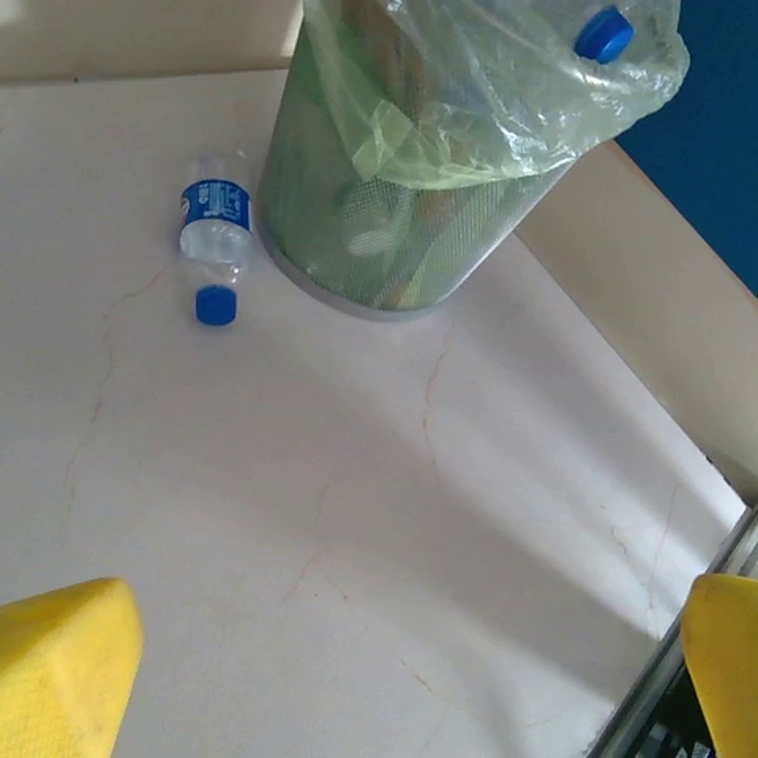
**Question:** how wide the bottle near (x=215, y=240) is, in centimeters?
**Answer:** roughly 5.8 centimeters

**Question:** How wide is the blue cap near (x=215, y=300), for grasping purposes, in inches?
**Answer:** I'd estimate 1.1 inches.

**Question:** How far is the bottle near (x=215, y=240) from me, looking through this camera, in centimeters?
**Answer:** I'd say 48.4 centimeters.

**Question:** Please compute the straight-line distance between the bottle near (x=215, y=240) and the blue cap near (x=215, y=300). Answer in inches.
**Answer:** They're about 2.1 inches apart.

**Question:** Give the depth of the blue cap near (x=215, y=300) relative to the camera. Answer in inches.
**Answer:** It's 18.4 inches away.

